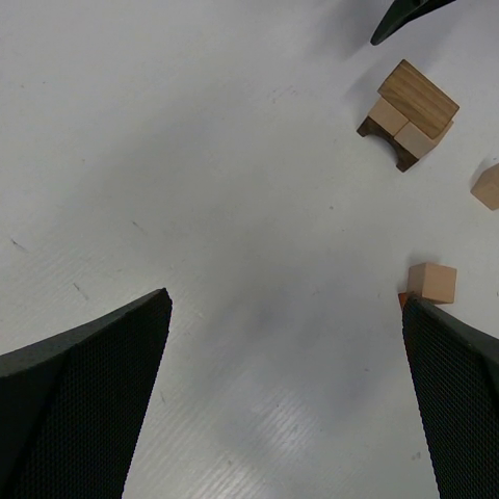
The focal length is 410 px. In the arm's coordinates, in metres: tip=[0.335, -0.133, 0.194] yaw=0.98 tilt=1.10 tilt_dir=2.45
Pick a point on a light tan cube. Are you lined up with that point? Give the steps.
Light tan cube: pixel (431, 281)
Spot straight below the gripper: (248, 319)
Gap right in the image ≈ 0.148 m
Gap up in the image ≈ 0.034 m
Image right, in the arm's axes = (cos(yaw), sin(yaw)) = (cos(0.98), sin(0.98)) = (0.557, 0.830)
Image up, in the arm's axes = (-sin(yaw), cos(yaw)) = (-0.830, 0.557)
Move = gap right * image right + gap up * image up = 0.148 * (0.557, 0.830) + 0.034 * (-0.830, 0.557) = (0.054, 0.142) m
Goal = tip + move = (0.335, -0.133) + (0.054, 0.142) = (0.389, 0.009) m
Length of the move = sqrt(0.054^2 + 0.142^2) = 0.152 m
Lined up (within 0.02 m)? 0.152 >= 0.02, so no
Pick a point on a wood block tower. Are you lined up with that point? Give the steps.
Wood block tower: pixel (413, 113)
Spot straight below the gripper: (248, 319)
Gap right in the image ≈ 0.115 m
Gap up in the image ≈ 0.158 m
Image right, in the arm's axes = (cos(yaw), sin(yaw)) = (cos(0.98), sin(0.98)) = (0.557, 0.830)
Image up, in the arm's axes = (-sin(yaw), cos(yaw)) = (-0.830, 0.557)
Move = gap right * image right + gap up * image up = 0.115 * (0.557, 0.830) + 0.158 * (-0.830, 0.557) = (-0.067, 0.183) m
Goal = tip + move = (0.335, -0.133) + (-0.067, 0.183) = (0.268, 0.050) m
Length of the move = sqrt((-0.067)^2 + 0.183^2) = 0.195 m
Lined up (within 0.02 m)? 0.195 >= 0.02, so no
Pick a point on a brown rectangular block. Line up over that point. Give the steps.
Brown rectangular block: pixel (406, 88)
Spot straight below the gripper: (248, 319)
Gap right in the image ≈ 0.109 m
Gap up in the image ≈ 0.175 m
Image right, in the arm's axes = (cos(yaw), sin(yaw)) = (cos(0.98), sin(0.98)) = (0.557, 0.830)
Image up, in the arm's axes = (-sin(yaw), cos(yaw)) = (-0.830, 0.557)
Move = gap right * image right + gap up * image up = 0.109 * (0.557, 0.830) + 0.175 * (-0.830, 0.557) = (-0.085, 0.188) m
Goal = tip + move = (0.335, -0.133) + (-0.085, 0.188) = (0.250, 0.055) m
Length of the move = sqrt((-0.085)^2 + 0.188^2) = 0.206 m
Lined up before the move (within 0.02 m)? 0.206 >= 0.02, so no
